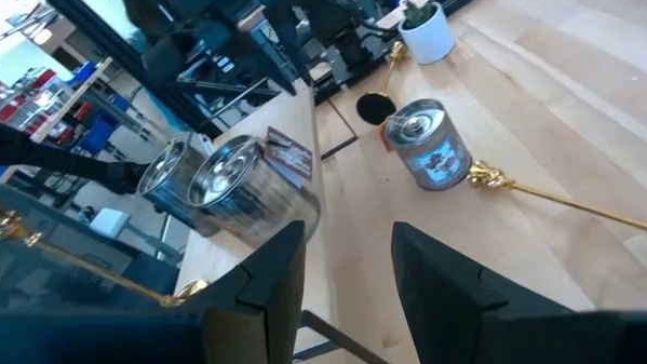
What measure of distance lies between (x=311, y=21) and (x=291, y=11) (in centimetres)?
39.3

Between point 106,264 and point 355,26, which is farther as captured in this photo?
point 106,264

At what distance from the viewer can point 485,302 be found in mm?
61

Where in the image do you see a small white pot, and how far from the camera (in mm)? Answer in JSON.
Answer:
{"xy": [423, 29], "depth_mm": 576}

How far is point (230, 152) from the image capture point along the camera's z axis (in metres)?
0.300

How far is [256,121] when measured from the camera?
1.763ft

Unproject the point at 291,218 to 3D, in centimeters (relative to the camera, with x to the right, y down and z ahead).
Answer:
(-2.7, 3.1, 29.5)

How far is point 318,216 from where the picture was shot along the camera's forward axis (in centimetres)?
31.7

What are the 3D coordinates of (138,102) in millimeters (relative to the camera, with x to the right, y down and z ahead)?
(-2865, -1240, 5354)

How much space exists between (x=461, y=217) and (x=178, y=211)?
0.318 m

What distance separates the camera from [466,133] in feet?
1.557

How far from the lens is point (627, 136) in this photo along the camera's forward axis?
0.349 meters

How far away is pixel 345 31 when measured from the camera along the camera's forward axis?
27.06 inches

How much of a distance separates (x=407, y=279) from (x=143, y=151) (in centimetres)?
492.8

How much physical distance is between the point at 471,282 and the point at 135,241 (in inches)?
63.99

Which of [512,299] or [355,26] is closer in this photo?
[512,299]

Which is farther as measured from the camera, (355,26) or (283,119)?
(355,26)

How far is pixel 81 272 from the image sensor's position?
143.6 cm
